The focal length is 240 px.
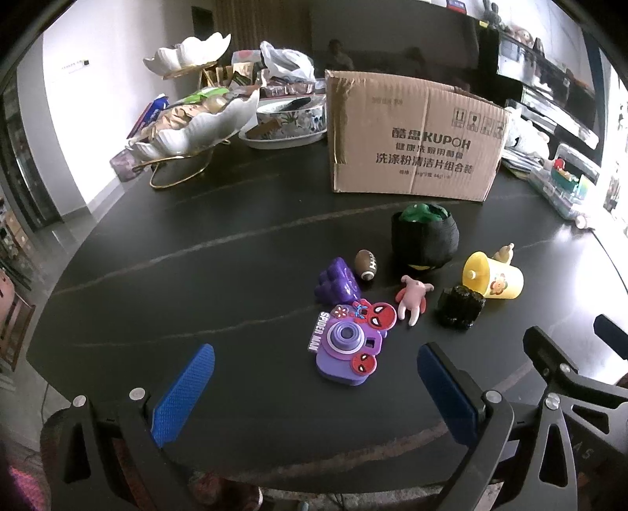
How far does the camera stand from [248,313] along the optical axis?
19.5 centimetres

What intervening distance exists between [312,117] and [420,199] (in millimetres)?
277

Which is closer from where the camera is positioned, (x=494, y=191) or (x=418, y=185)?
(x=418, y=185)

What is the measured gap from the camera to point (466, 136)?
0.211 meters

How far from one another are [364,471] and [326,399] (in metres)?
0.058

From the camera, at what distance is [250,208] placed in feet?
0.963

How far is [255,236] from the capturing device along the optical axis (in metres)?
0.256

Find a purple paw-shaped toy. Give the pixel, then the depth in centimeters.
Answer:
(339, 283), 17.0 centimeters

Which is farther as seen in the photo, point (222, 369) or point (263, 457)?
point (222, 369)

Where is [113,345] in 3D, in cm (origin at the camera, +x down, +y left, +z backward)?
(7.2, 20.2, -17.3)

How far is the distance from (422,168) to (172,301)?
0.317 meters

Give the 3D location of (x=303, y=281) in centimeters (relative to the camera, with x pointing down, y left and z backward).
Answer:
(0.7, 1.0, -21.4)

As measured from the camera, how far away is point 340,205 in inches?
11.19

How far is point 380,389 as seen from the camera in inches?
5.86

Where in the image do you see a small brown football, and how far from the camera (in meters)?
(366, 264), 0.199 meters

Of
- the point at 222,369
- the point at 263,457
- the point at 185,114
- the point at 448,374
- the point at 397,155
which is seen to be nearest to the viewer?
the point at 448,374

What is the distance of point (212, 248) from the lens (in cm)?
24.9

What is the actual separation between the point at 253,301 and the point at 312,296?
5.1cm

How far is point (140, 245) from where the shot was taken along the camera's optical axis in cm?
26.6
